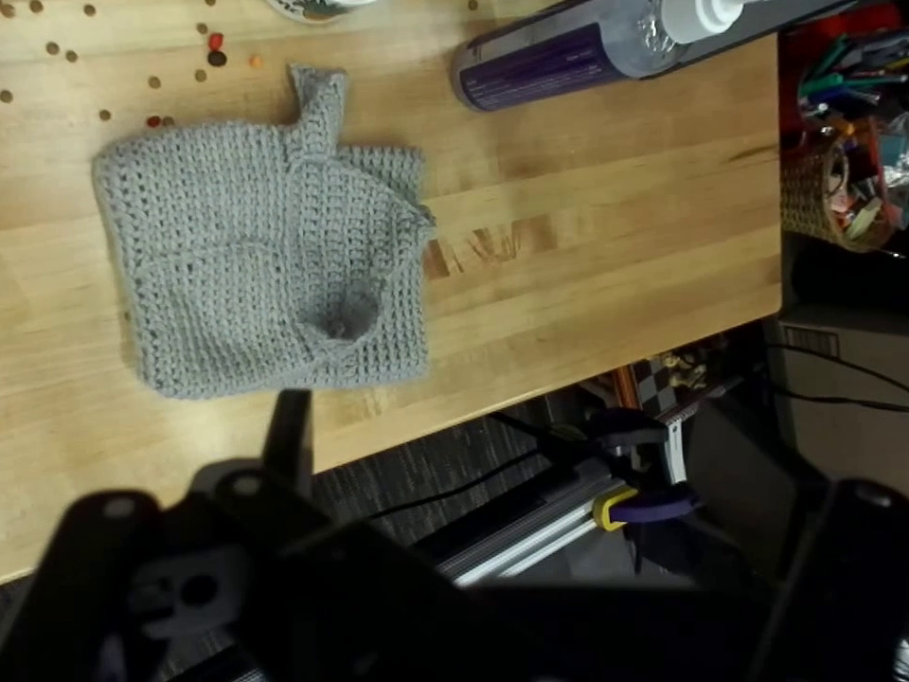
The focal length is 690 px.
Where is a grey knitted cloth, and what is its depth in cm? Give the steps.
Location: (216, 255)
Edge pixels: (116, 272), (425, 206)
Apparent size = sqrt((425 - 116)^2 + (272 - 206)^2) = 316 px
Physical size: about 18.2 cm
Depth = focal length * physical size / apparent size = 690 * 18.2 / 316 = 39.7 cm
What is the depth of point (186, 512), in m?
0.11
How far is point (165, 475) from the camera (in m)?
0.40
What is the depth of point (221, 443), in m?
0.41
